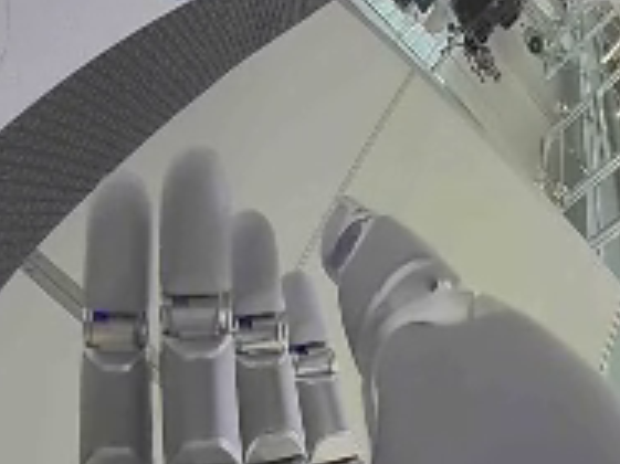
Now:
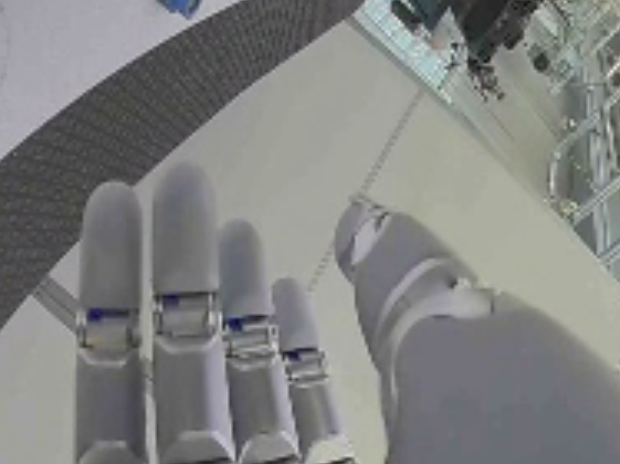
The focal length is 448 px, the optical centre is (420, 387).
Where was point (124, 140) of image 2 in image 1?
[116, 114]
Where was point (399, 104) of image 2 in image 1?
[390, 84]
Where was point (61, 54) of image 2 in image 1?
[58, 32]
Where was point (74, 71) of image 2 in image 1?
[70, 48]
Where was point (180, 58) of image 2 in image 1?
[171, 35]
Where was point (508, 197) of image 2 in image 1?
[498, 178]
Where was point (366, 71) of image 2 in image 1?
[357, 50]
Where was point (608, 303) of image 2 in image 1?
[596, 288]
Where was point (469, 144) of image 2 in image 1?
[459, 124]
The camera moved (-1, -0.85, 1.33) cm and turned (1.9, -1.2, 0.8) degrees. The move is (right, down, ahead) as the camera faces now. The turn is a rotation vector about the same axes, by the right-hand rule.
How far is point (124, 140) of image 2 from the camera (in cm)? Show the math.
Same point in image 1: (116, 114)
Lens distortion: too large to triangulate
Estimated depth ≈ 27.2 cm
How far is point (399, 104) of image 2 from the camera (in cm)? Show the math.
Same point in image 1: (390, 84)
Lens distortion: too large to triangulate
Estimated depth ≈ 124.6 cm
